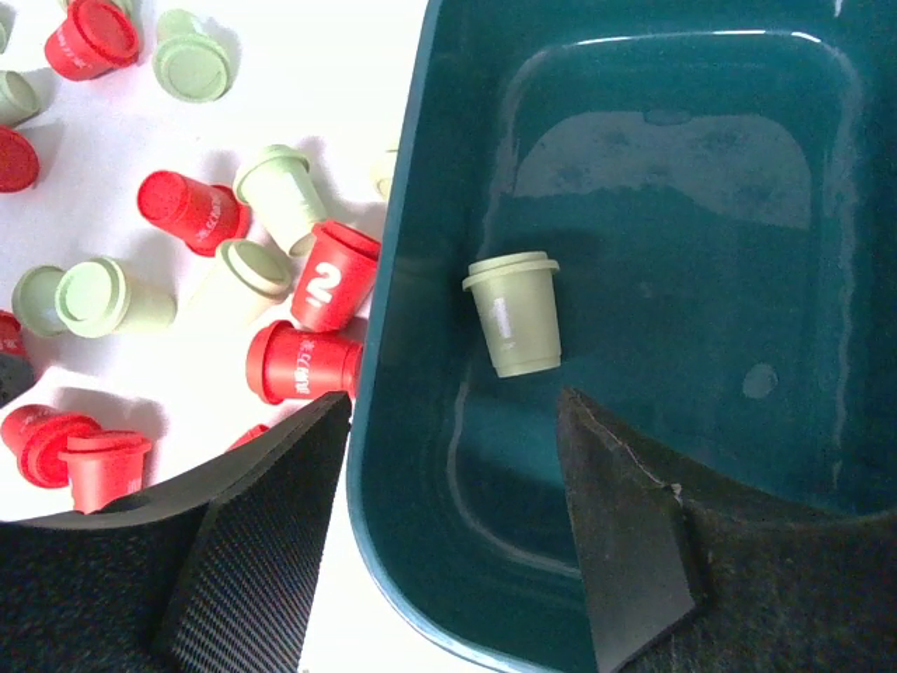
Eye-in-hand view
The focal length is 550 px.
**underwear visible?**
No.

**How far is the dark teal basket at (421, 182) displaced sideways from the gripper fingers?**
0.5 centimeters left.

